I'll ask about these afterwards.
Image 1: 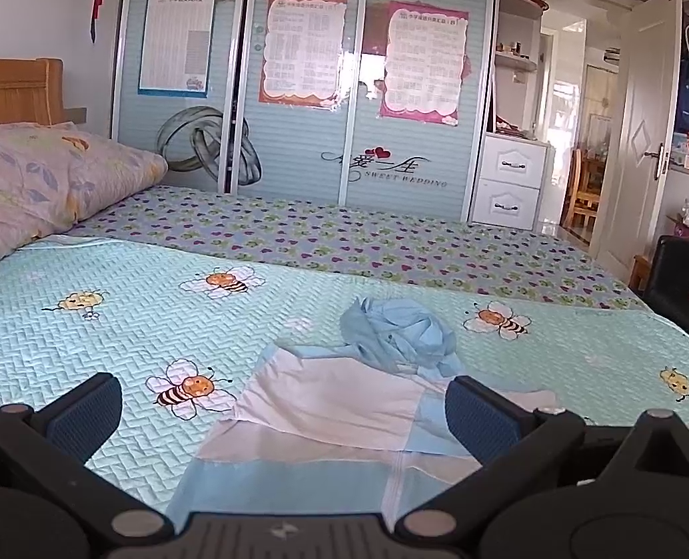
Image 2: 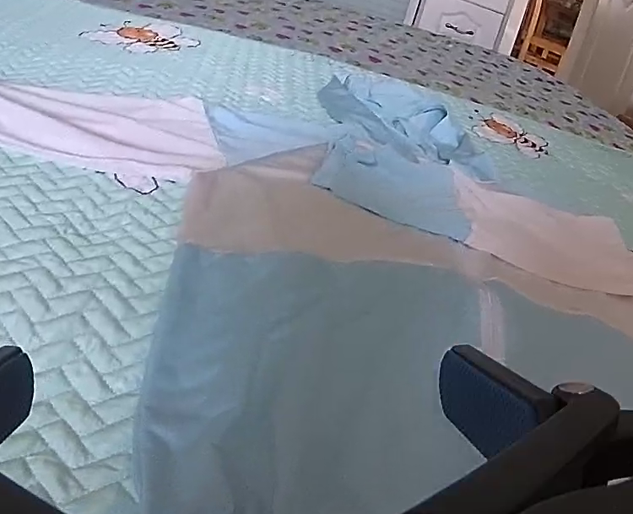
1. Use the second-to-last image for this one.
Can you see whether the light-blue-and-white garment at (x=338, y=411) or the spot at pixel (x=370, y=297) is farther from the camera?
spot at pixel (x=370, y=297)
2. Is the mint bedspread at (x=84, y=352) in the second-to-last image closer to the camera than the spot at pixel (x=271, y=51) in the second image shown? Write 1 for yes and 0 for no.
1
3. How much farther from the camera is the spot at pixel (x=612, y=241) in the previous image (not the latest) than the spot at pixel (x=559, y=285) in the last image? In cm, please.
249.0
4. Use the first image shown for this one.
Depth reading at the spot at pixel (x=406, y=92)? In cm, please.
252.6
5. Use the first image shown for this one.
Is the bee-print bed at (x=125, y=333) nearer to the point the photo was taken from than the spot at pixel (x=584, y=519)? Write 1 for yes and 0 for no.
0
